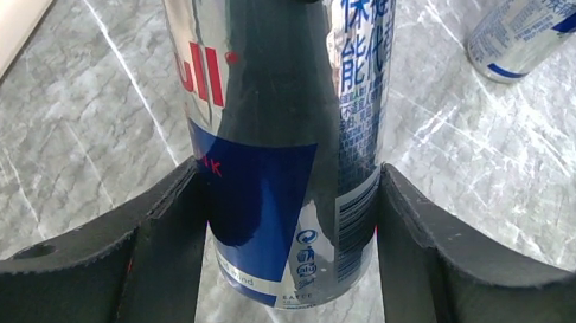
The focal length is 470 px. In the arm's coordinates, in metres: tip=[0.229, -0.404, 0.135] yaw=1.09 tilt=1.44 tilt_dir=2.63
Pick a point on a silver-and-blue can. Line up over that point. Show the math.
Silver-and-blue can: at (283, 77)
Spot straight below the gripper: (296, 171)
Gap right in the image ~ -0.015 m
Gap up in the image ~ -0.009 m, ignoring height (the point only appears above the landing spot because of the viewpoint)
Image right, in the arm's axes = (cos(yaw), sin(yaw)) = (cos(1.09), sin(1.09)) = (0.462, 0.887)
Image up, in the arm's axes = (-sin(yaw), cos(yaw)) = (-0.887, 0.462)
Move = gap right * image right + gap up * image up = -0.015 * (0.462, 0.887) + (-0.009) * (-0.887, 0.462) = (0.001, -0.017) m
Goal = tip + move = (0.229, -0.404) + (0.001, -0.017) = (0.230, -0.421) m
Distance to move = sqrt(0.001**2 + (-0.017)**2) = 0.017 m
Lined up before the move (within 0.02 m)? 0.017 < 0.02, so yes
